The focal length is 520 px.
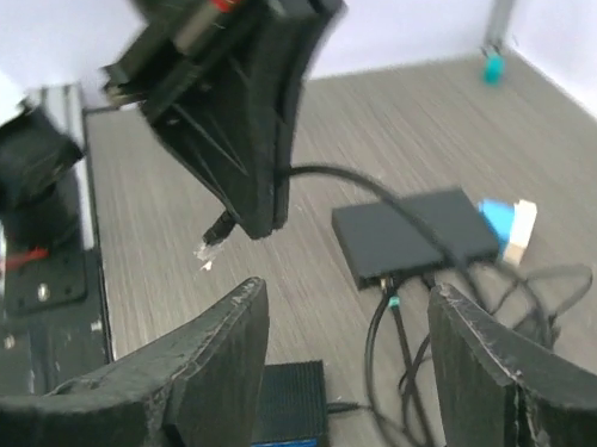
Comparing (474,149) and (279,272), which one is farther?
(474,149)

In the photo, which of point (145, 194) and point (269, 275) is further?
point (145, 194)

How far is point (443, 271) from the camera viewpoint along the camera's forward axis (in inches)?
20.88

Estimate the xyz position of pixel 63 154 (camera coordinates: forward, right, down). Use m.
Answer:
(0.497, -0.212, -0.063)

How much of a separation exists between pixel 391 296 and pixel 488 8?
0.673 meters

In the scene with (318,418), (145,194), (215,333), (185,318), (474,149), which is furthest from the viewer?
(474,149)

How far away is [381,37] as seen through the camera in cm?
88.7

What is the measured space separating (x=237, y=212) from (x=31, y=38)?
0.608 m

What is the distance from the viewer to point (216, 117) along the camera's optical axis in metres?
0.249

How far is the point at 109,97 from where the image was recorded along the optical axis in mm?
237

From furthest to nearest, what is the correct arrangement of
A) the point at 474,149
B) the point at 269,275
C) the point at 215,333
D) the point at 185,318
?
1. the point at 474,149
2. the point at 269,275
3. the point at 185,318
4. the point at 215,333

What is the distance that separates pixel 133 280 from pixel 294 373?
20.4 cm

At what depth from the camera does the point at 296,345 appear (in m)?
0.476

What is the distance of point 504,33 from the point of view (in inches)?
36.27

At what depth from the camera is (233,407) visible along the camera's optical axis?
0.339ft

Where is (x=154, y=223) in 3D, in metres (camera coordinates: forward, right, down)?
(0.591, -0.156, 0.000)

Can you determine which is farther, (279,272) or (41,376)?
(279,272)

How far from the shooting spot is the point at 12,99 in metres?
0.464

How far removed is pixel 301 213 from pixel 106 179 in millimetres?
239

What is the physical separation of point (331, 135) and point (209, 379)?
0.637 meters

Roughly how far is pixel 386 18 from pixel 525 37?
0.255 m

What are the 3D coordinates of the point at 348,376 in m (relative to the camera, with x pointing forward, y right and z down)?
(0.452, 0.044, 0.135)

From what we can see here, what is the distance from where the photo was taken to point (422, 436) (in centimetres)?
41.1
